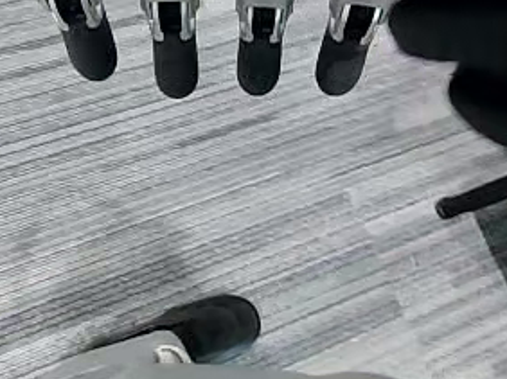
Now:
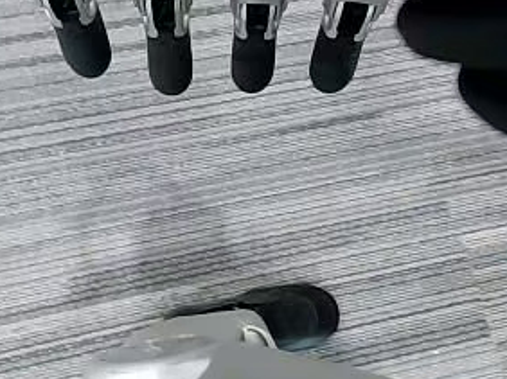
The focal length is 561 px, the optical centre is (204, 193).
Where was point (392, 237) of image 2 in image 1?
[302, 234]
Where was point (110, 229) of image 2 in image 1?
[12, 269]
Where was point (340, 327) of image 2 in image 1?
[263, 332]
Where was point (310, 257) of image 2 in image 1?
[225, 266]
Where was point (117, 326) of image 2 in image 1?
[31, 371]
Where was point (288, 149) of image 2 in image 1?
[190, 162]
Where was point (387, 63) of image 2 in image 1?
hidden
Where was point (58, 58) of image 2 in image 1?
out of view
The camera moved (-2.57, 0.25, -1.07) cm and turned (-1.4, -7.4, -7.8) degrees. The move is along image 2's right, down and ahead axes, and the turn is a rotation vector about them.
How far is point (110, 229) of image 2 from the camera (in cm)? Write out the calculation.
In image 1: (12, 269)
Lens distortion: small
Corrected for the turn = (12, 269) rotated by (1.4, 7.4, 7.8) degrees = (83, 232)
Shift in x = 83 - 110 = -27 px
Pixels from centre = 83 - 204 = -121 px
Depth = (focal length * move right - pixels from centre * move ahead) / shift = (561 * (-2.57) - (-121) * (-1.07)) / (-27) = (-1441.77 - 129.47) / (-27) = -1571.24 / (-27) = 58.2 cm
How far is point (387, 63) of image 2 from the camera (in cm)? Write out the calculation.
In image 1: hidden, so can't triangulate
Depth by eye ≈ 63.8 cm
